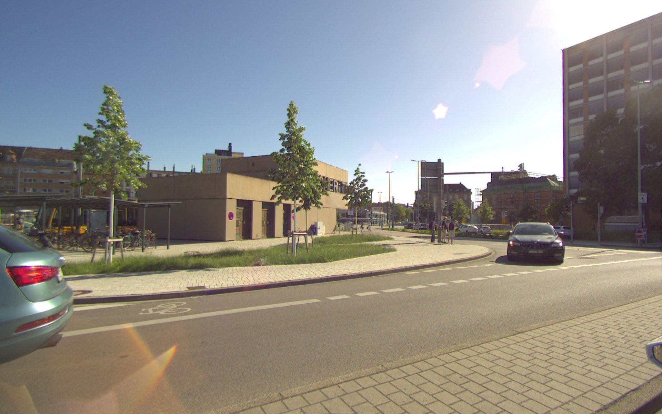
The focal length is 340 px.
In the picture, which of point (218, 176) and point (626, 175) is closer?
point (218, 176)

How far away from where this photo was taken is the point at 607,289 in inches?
270

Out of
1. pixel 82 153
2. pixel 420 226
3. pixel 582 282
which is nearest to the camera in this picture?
pixel 582 282

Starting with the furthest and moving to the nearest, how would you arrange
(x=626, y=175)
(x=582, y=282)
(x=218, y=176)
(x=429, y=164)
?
(x=626, y=175) > (x=429, y=164) > (x=218, y=176) > (x=582, y=282)

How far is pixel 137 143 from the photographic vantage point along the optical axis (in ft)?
37.8

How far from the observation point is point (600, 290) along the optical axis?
687cm

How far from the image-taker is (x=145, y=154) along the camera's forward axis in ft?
38.0

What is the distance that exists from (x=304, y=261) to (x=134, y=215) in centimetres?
2067

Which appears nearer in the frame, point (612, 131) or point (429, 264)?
point (429, 264)

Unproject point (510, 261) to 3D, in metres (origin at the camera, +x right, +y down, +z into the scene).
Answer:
(6.18, 1.74, 11.88)

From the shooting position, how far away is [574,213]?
60916 mm

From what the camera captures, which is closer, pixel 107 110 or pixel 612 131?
pixel 107 110

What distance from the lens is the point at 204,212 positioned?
23.9m

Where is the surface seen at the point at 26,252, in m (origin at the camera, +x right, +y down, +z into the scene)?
(-2.61, 0.35, 2.88)

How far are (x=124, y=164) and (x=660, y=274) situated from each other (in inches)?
638

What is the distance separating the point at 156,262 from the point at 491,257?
39.8 feet

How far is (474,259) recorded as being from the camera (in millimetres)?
12657

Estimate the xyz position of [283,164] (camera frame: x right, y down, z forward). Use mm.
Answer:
(-1915, -1672, 12970)

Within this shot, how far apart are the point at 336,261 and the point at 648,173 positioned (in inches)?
1761

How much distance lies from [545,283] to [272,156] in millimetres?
10604

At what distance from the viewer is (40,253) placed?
9.67ft

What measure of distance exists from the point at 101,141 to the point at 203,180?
43.1ft

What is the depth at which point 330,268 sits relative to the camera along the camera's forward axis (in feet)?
32.2
